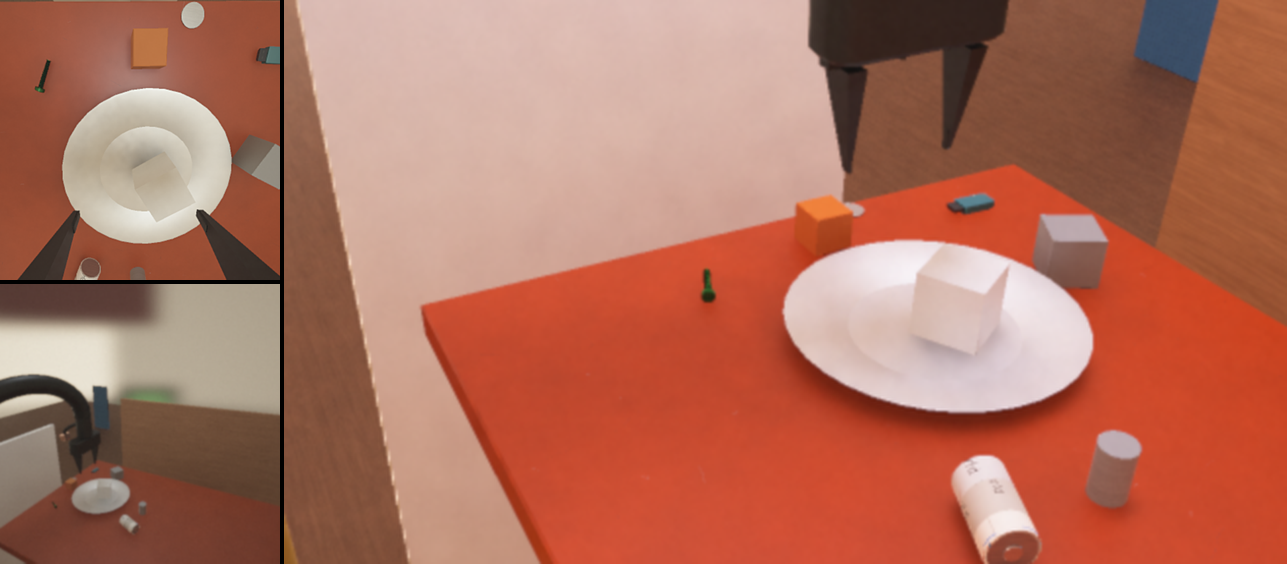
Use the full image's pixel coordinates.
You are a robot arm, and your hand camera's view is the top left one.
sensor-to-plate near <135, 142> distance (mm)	245
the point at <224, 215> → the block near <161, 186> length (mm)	153
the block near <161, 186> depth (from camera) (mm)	209
